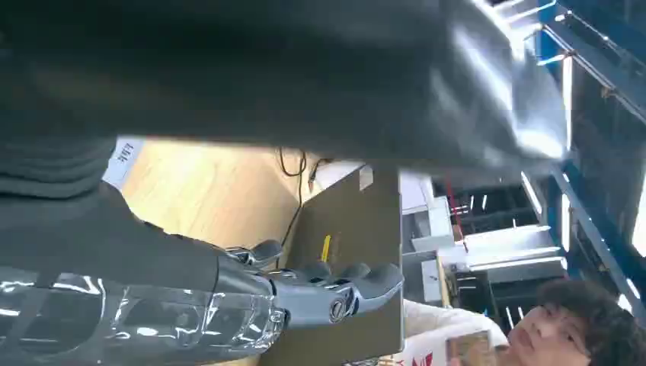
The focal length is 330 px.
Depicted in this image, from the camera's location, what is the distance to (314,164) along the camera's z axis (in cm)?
82.9

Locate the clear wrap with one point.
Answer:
[152, 321]
